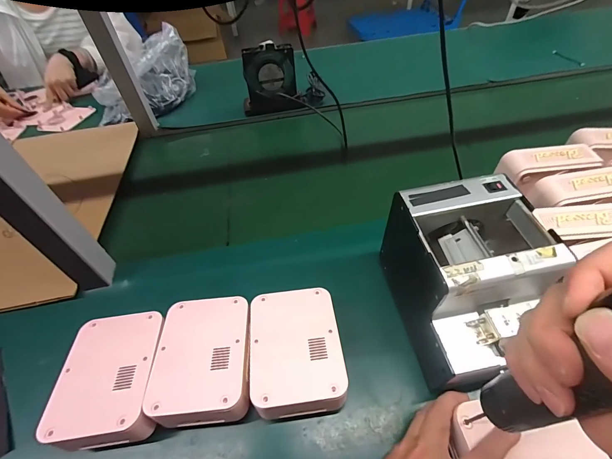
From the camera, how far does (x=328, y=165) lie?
650 millimetres

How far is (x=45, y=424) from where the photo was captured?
0.977 ft

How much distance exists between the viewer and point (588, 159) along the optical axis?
424mm

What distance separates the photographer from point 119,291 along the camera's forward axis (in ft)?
1.498

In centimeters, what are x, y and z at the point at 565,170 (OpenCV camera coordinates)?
(35.7, -8.2, 42.2)

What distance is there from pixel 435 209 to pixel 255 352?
244mm

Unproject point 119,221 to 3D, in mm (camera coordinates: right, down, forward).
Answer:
(-349, -15, 573)

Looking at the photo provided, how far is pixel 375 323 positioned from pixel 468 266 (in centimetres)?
16.8

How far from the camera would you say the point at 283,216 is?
63.4 centimetres

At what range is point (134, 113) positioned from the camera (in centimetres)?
70.7

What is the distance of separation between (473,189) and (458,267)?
0.341 feet

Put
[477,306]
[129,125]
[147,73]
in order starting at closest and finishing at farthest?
[477,306], [129,125], [147,73]

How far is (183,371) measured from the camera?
32.2 centimetres

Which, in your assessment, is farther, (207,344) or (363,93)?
(363,93)

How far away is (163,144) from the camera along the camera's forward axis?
75.3 centimetres

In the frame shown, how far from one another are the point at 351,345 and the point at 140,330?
0.832ft

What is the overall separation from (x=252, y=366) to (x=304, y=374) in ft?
0.179

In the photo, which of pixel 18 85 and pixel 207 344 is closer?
pixel 207 344

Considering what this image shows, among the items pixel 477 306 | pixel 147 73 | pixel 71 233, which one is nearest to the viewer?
pixel 477 306

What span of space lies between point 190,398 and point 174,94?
774 mm

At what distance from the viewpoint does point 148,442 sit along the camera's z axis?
0.327m

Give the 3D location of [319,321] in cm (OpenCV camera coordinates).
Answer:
(1.6, 10.5, 35.2)

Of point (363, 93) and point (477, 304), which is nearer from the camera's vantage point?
point (477, 304)
